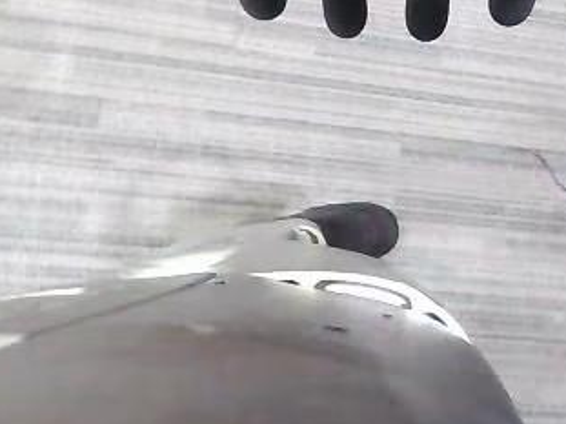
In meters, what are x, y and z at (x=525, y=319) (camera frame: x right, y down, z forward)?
(0.263, 0.119, 0.580)

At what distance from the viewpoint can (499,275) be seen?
58.9 cm

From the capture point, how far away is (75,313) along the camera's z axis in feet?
0.598

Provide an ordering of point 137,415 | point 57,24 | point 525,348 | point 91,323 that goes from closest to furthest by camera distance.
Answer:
point 137,415 → point 91,323 → point 525,348 → point 57,24

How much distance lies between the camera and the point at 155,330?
0.169m

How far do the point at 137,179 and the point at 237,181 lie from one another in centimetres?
9.9

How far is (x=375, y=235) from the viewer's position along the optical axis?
0.596m

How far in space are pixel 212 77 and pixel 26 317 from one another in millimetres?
477

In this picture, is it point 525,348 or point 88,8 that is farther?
point 88,8

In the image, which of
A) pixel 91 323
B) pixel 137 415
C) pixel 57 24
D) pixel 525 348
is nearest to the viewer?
pixel 137 415

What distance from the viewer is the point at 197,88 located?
62.5cm

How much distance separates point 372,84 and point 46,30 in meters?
0.348

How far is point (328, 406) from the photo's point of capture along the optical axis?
0.480ft

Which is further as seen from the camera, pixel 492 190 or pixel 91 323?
pixel 492 190

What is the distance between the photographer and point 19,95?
631mm

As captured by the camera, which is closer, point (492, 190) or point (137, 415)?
point (137, 415)

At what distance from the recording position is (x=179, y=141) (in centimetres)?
61.9

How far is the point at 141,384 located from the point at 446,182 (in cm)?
51.1

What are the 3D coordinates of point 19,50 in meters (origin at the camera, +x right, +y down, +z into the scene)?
(-0.266, -0.171, 0.636)

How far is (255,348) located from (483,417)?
0.072m

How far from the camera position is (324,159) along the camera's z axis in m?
0.612

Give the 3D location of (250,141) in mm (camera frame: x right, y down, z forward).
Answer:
(-33, -78, 616)

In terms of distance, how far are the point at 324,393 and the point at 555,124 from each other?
56.7 centimetres
